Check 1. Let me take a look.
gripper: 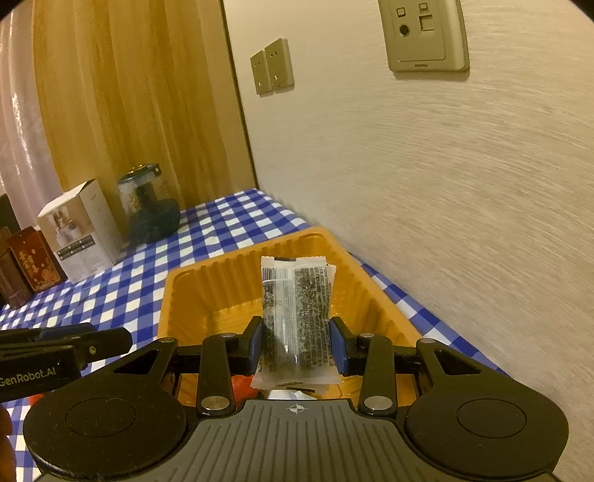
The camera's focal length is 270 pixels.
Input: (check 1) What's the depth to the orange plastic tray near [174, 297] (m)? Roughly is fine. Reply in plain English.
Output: Relative to the camera, the orange plastic tray near [174, 297] sits at a depth of 0.30 m.
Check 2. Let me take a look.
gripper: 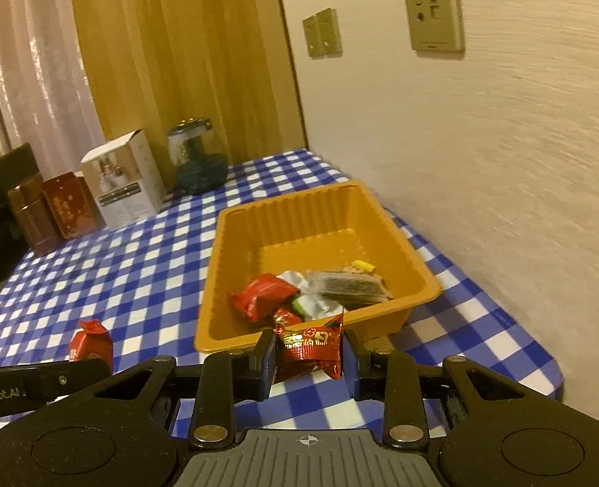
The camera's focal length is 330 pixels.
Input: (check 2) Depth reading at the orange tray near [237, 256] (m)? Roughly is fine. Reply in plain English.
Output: The depth of the orange tray near [237, 256] is 0.44 m.
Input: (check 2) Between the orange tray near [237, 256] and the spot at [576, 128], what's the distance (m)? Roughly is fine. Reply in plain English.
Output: A string stretched from the orange tray near [237, 256] to the spot at [576, 128] would measure 0.41 m.
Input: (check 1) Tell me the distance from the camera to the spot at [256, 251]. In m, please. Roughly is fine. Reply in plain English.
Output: The spot at [256, 251] sits 0.35 m from the camera.
